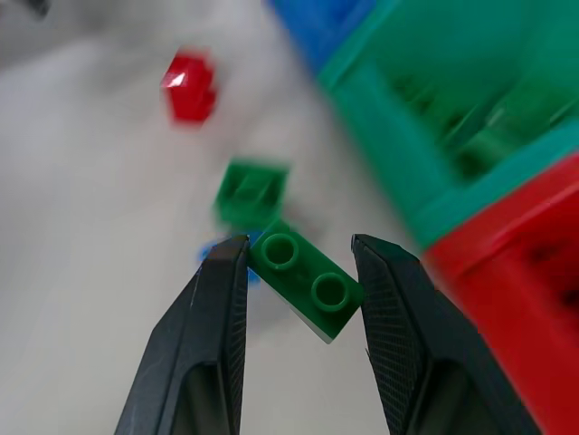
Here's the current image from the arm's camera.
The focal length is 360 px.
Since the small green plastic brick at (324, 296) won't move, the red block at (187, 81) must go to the right in the image to meet it.
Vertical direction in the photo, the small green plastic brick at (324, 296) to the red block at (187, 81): up.
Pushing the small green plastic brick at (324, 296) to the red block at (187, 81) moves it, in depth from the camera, farther
